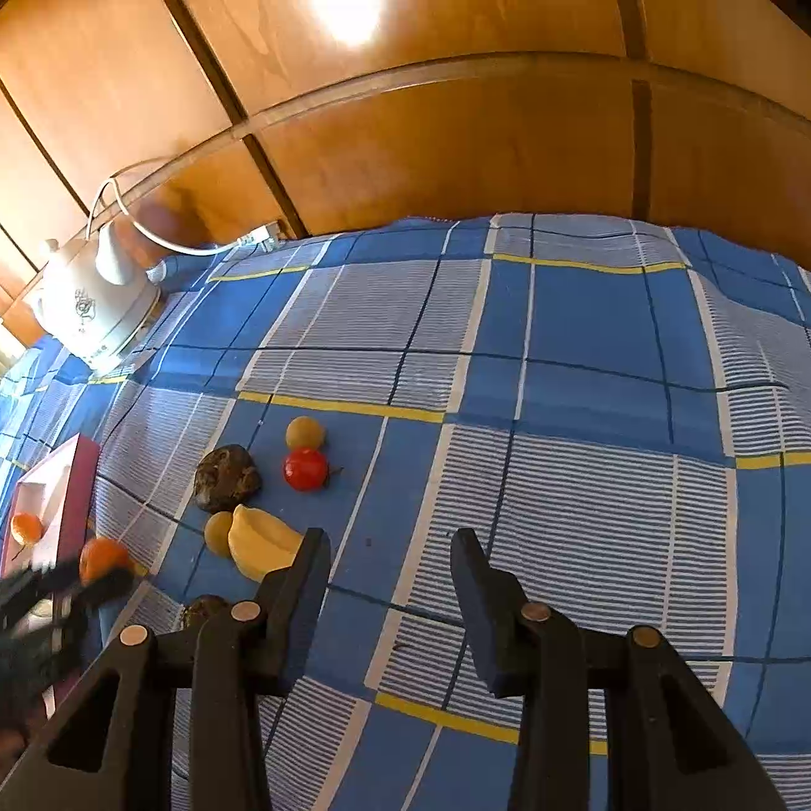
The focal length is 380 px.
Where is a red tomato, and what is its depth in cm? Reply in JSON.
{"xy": [305, 466], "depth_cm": 21.6}
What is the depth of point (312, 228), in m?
0.413
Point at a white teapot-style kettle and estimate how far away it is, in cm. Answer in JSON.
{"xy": [93, 297], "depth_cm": 33.7}
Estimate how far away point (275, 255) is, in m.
0.398
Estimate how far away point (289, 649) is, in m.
0.067
